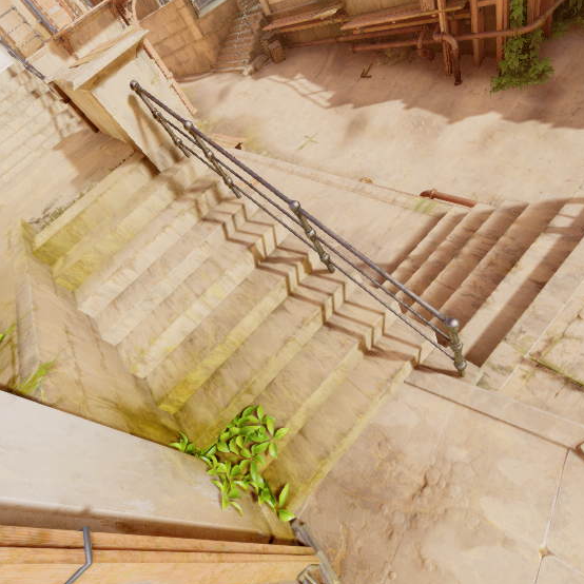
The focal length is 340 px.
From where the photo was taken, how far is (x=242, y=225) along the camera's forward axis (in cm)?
415

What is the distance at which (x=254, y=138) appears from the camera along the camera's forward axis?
13676 millimetres

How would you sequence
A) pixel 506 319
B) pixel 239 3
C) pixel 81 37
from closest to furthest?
pixel 506 319 → pixel 81 37 → pixel 239 3

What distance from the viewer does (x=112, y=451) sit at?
1.96 meters

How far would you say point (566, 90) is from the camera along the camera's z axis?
8.79 m

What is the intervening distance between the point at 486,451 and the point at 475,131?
9.71m

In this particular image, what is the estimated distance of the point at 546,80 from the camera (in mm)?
9106

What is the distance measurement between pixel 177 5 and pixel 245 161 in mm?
11912

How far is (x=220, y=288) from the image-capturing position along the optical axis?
12.5ft

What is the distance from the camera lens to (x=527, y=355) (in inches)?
122

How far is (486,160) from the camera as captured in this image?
892 centimetres

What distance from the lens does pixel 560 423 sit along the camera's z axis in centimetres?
256

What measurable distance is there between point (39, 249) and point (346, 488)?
4.46m

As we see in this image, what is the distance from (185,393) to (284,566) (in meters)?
1.79

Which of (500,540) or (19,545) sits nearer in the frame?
(19,545)

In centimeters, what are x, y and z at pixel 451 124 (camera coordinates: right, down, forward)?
(478, -499, 994)

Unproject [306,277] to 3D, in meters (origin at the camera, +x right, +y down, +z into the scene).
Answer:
(0.17, -0.16, 3.82)

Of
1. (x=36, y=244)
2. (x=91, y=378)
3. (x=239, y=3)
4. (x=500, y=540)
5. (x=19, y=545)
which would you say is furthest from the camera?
(x=239, y=3)

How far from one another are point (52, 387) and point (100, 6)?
16.2m

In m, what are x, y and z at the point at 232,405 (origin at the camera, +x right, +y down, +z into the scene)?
(-0.57, 1.10, 3.30)

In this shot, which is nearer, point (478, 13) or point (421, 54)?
point (478, 13)

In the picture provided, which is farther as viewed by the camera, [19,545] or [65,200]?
[65,200]

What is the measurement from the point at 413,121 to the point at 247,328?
1010cm
